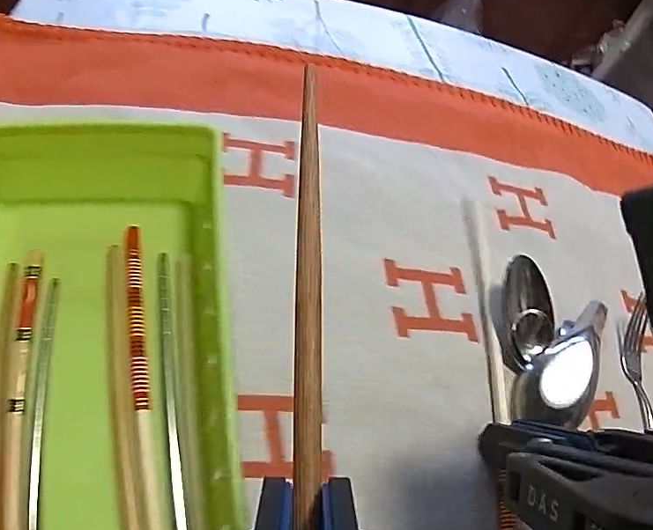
The point at x=132, y=320 appears at a camera distance of 21 centimeters.
The point at x=76, y=529 appears at a camera distance of 16 centimeters.
The point at x=155, y=513 appears at a camera distance of 17 centimeters.
The point at x=440, y=199 appears at a camera distance of 32 centimeters.
The point at x=575, y=337 appears at a camera distance of 26 centimeters.
The point at x=498, y=164 appears at a camera distance of 36 centimeters.
The straight-line distance between the point at x=155, y=513 and the point at x=142, y=10 is 36 centimeters.
The vector from the point at x=498, y=164 to the point at x=440, y=199 has a length of 7 centimeters.
